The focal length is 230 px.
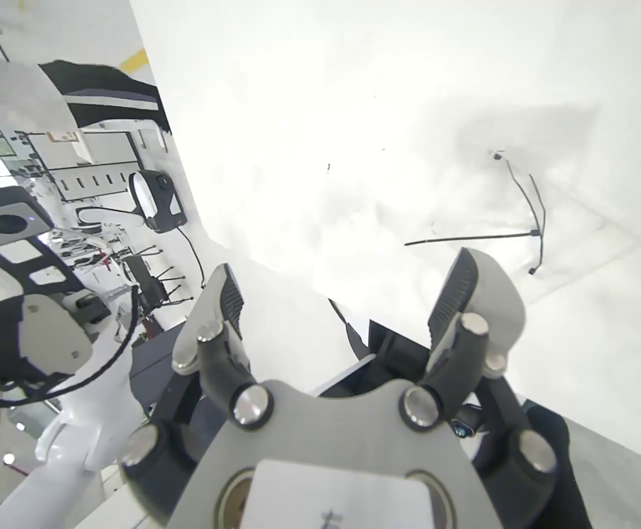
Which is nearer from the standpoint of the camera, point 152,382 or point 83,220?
point 83,220

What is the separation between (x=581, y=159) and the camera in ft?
0.470

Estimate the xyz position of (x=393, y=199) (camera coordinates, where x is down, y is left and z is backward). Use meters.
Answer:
(-0.051, -0.057, -0.235)

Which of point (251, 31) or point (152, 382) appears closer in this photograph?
point (251, 31)

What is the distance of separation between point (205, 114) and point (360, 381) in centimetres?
77.7

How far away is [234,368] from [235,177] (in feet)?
1.363

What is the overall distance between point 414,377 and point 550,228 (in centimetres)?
64.0

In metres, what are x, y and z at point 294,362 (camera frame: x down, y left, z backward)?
(1.153, 0.449, -2.221)

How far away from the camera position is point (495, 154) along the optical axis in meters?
0.169

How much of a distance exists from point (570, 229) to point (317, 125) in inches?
9.87

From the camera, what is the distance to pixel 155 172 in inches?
92.92

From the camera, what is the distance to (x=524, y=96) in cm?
14.9

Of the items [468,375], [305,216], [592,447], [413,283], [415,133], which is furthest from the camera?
[592,447]

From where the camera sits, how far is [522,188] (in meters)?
0.167

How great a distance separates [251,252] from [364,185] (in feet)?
1.079

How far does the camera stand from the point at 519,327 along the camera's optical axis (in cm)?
7.2

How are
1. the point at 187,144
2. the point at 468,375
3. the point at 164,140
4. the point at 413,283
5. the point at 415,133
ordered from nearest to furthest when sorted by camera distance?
the point at 468,375 < the point at 415,133 < the point at 413,283 < the point at 187,144 < the point at 164,140

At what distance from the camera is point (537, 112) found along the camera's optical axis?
0.485 ft

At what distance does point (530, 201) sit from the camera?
6.57 inches

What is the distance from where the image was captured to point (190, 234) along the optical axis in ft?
9.142

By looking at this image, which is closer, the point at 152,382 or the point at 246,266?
the point at 246,266

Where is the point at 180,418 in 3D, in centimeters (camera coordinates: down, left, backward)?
(5.1, 4.8, -6.8)

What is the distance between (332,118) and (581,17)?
0.616ft
